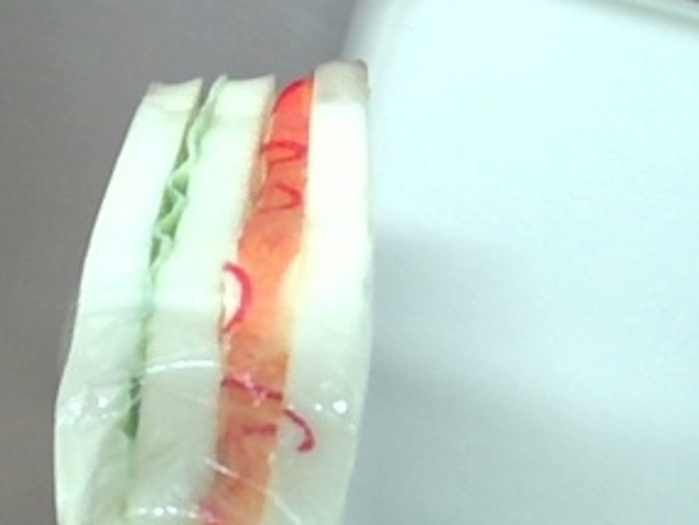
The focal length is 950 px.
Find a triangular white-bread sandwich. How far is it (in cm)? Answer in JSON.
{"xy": [219, 347], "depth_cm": 14.1}
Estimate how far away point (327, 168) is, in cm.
15.9
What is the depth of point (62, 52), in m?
0.366
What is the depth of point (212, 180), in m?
0.159
